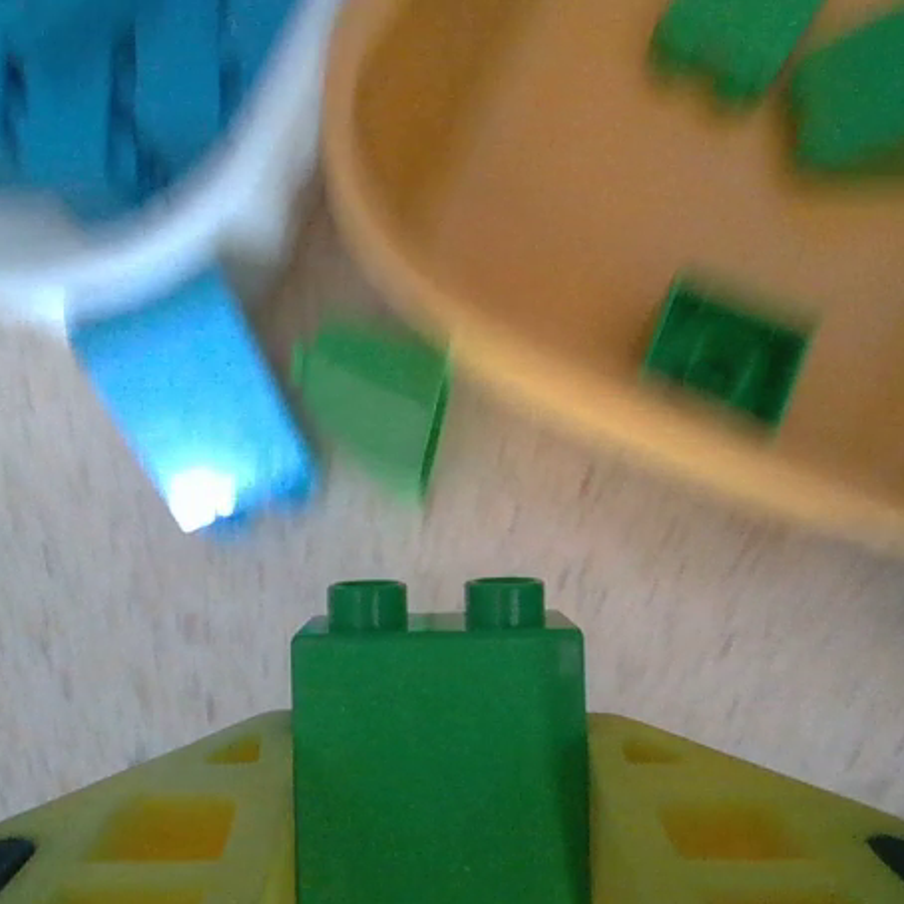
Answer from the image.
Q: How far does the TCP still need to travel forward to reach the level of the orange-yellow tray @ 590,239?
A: approximately 13.1 cm
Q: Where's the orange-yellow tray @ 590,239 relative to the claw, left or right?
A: right
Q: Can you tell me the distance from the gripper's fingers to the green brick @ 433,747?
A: approximately 1.6 cm
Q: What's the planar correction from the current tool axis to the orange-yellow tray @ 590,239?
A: 3.7 cm to the right; 3.7 cm up
